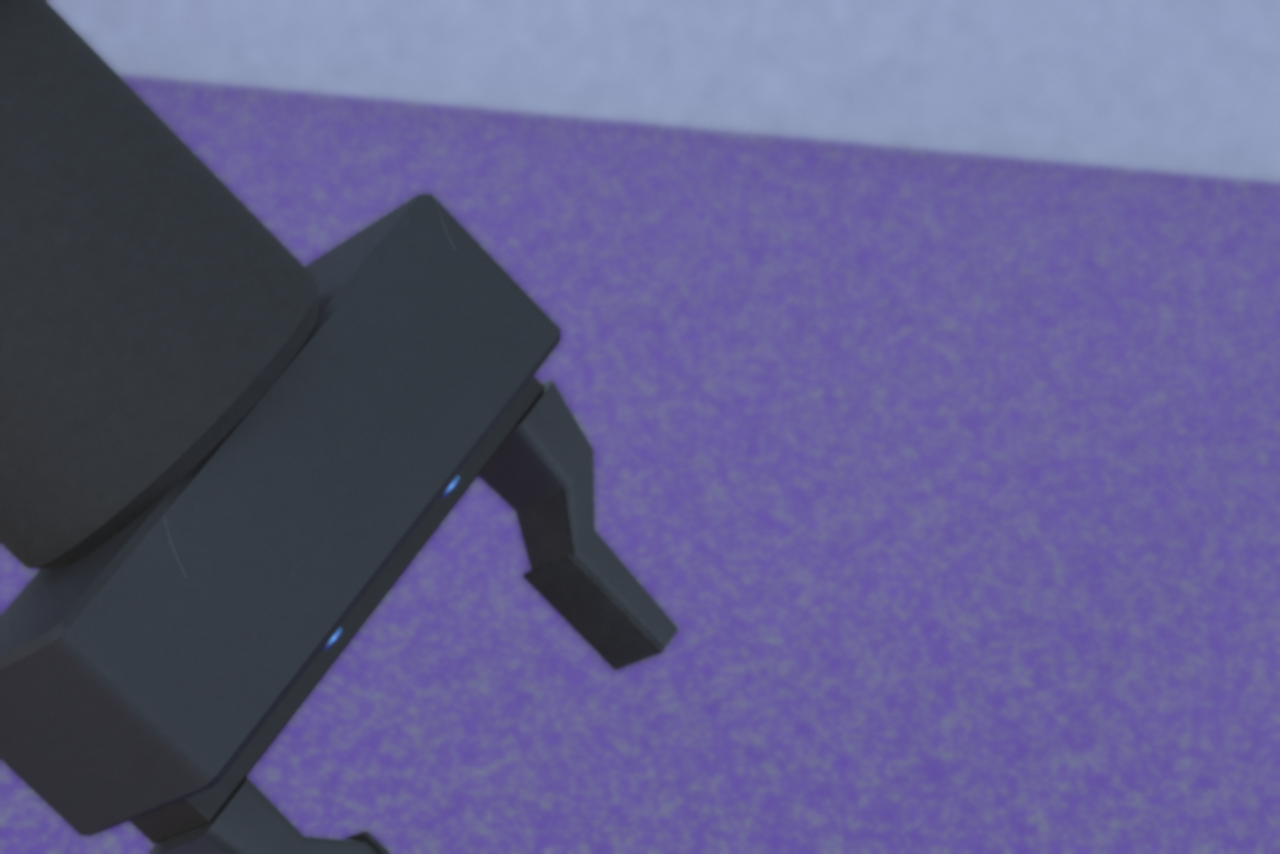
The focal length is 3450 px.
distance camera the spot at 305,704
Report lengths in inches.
88.0 inches
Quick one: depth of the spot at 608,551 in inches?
22.2 inches
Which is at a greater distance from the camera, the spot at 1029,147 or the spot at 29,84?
the spot at 1029,147
